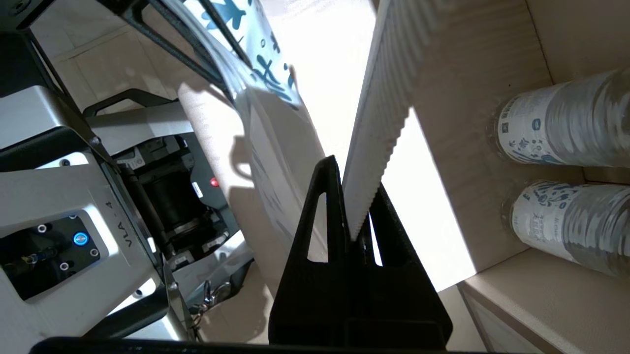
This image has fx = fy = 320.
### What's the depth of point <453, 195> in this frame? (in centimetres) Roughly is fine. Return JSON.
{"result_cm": 33}

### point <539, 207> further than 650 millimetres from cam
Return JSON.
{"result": false}

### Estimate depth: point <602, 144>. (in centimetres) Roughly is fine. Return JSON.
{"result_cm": 21}

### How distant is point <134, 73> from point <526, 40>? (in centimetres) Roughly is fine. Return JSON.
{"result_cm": 106}

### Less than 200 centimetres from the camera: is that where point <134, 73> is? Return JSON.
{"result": true}

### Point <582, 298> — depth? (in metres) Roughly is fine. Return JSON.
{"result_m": 0.24}

